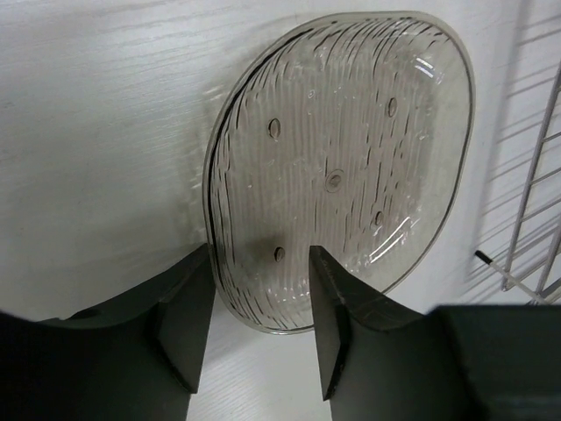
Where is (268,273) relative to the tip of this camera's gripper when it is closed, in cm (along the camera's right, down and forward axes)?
(0.3, 1.4, 2.8)

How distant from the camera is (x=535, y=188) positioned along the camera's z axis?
0.288 meters

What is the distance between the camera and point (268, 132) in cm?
14.3

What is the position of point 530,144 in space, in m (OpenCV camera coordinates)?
(0.192, -0.052, 0.254)

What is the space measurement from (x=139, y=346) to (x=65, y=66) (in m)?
0.085

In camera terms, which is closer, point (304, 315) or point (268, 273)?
point (268, 273)

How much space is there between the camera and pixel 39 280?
4.86 inches

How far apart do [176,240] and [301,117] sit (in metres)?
0.075

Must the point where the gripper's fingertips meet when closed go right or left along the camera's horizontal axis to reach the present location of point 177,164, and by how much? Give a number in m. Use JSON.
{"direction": "left", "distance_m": 0.031}

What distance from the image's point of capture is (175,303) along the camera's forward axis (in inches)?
3.64

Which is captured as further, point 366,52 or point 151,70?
point 366,52

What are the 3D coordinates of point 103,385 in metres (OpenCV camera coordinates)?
(-0.030, 0.030, 0.060)

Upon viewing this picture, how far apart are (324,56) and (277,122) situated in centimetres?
3.3

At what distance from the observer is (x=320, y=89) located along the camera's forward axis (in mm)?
147

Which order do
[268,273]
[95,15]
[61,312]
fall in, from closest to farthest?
1. [95,15]
2. [61,312]
3. [268,273]

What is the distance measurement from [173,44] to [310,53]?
5.4cm

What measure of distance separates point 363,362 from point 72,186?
0.354 ft

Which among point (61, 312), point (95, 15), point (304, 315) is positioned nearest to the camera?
point (95, 15)

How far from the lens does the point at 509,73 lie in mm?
206

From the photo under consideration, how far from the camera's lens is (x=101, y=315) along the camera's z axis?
72 mm

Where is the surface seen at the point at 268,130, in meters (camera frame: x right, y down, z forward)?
(-0.002, -0.035, 0.143)

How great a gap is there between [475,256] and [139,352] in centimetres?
29.3

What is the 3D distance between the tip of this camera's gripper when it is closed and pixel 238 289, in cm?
3.2

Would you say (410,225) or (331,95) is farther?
(410,225)

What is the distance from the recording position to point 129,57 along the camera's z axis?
10.8 cm

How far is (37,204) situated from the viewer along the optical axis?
0.371 feet

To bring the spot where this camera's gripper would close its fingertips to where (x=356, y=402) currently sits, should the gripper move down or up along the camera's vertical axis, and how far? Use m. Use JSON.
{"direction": "down", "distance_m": 0.023}
